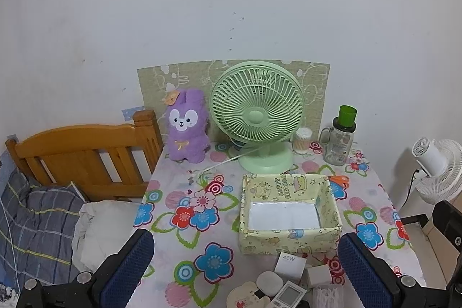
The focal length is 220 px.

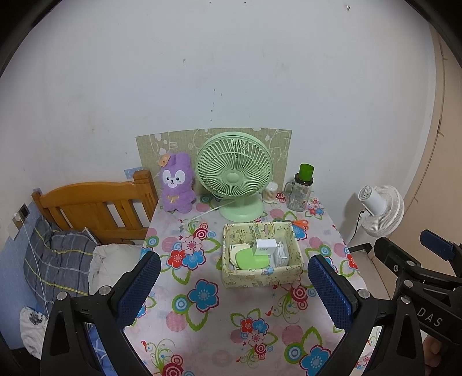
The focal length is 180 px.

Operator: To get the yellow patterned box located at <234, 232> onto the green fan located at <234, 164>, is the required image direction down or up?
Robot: up
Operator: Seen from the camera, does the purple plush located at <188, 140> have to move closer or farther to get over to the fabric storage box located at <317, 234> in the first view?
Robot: closer
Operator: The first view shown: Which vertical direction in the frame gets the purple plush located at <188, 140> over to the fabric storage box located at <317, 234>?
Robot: down
